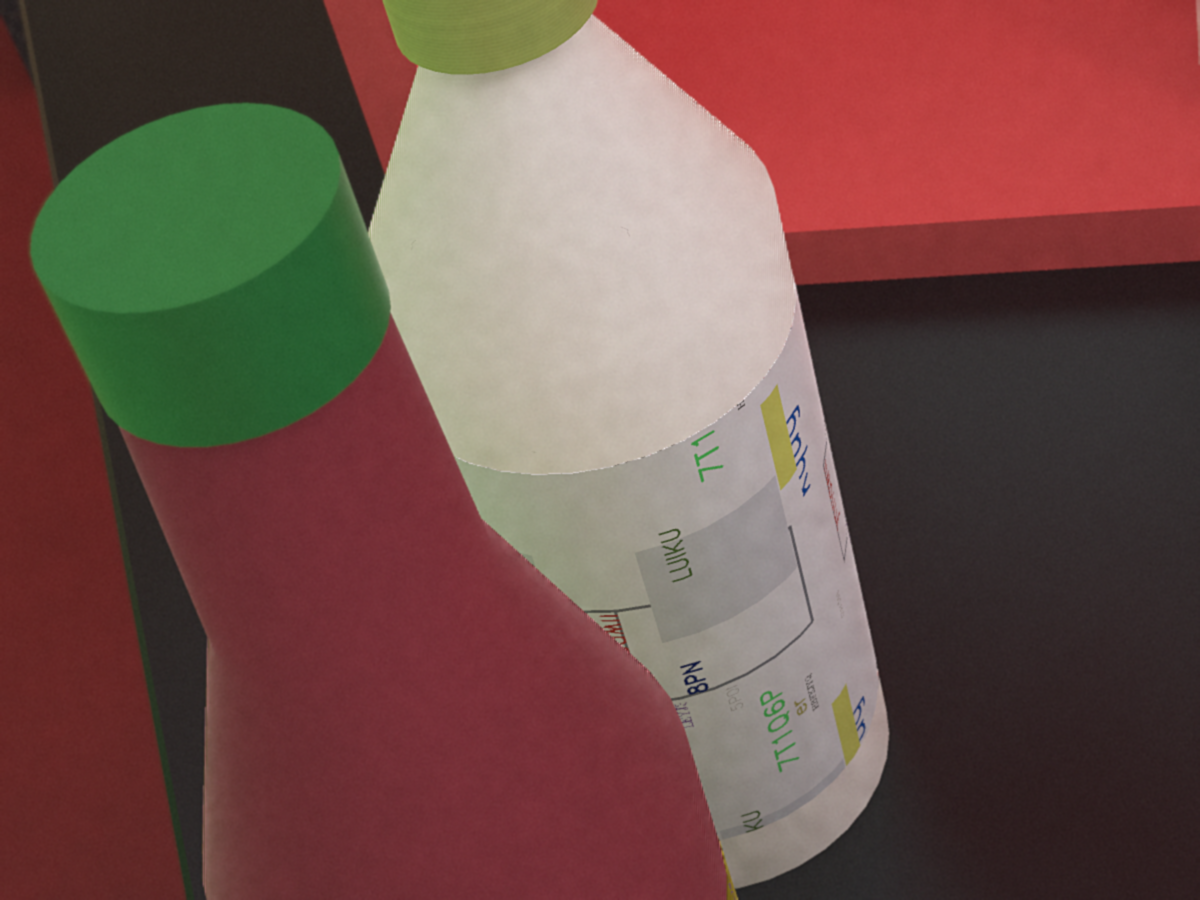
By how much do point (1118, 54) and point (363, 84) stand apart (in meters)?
0.17

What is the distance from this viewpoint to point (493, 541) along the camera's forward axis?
0.26 meters

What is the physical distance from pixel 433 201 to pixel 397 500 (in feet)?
0.39

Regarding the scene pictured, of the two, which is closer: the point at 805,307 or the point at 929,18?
the point at 805,307

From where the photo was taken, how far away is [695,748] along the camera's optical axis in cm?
41.2

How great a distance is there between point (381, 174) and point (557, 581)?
25.5 centimetres

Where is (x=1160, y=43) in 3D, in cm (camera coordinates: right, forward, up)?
(12.9, 56.2, 9.4)

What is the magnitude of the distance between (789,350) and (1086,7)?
0.769ft

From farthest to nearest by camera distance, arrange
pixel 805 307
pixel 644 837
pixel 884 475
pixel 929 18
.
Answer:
1. pixel 929 18
2. pixel 805 307
3. pixel 884 475
4. pixel 644 837

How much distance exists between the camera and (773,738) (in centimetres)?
41.7

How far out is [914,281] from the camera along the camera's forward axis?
0.55 metres

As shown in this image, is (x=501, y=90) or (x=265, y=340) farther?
(x=501, y=90)

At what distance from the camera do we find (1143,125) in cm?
54.2

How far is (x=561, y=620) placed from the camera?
270 millimetres

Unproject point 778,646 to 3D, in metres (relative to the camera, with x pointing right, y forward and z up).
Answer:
(0.030, 0.404, -0.033)

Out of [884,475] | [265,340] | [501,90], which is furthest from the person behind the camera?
[884,475]

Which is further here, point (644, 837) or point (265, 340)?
point (644, 837)

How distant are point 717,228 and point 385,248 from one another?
0.05m

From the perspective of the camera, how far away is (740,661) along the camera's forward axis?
401 mm

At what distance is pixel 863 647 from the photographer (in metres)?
0.43

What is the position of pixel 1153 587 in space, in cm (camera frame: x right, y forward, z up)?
(10.6, 46.9, -2.6)

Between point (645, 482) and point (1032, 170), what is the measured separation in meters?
0.20

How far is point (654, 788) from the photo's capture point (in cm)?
27.6
